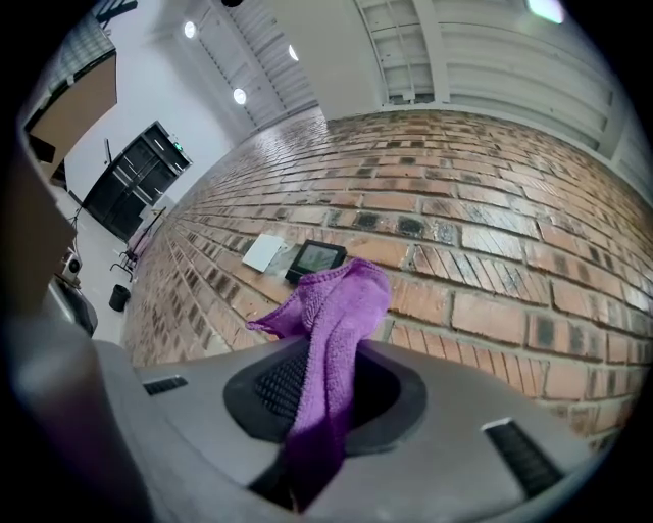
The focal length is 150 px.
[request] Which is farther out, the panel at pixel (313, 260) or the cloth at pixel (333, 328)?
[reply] The panel, I'd say.
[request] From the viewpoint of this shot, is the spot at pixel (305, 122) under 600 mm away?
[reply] No
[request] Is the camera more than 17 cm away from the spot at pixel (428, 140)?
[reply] Yes
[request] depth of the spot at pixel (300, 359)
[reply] Depth: 8 cm.
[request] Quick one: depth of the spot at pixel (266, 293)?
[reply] About 28 cm from the camera.
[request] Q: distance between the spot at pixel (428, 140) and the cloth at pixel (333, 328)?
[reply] It's about 60 cm.
